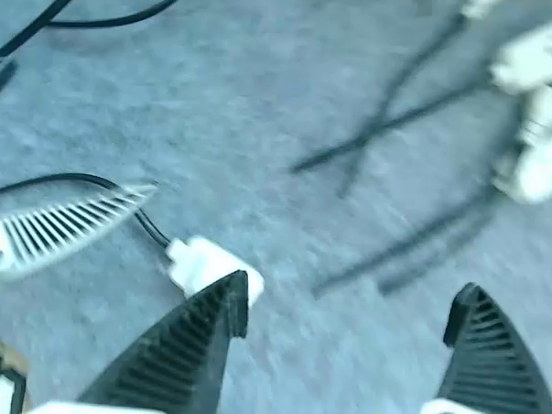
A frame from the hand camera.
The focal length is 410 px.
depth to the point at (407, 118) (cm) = 27
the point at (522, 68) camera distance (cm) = 25
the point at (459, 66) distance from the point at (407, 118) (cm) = 5
